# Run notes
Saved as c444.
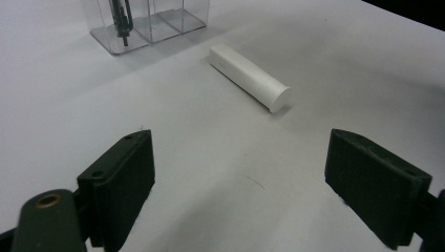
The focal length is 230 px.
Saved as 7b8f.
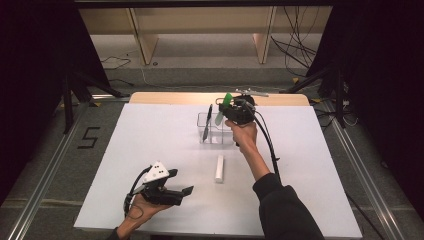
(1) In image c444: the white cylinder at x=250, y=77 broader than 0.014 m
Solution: yep
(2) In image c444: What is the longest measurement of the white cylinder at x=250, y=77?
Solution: My estimate is 0.094 m.
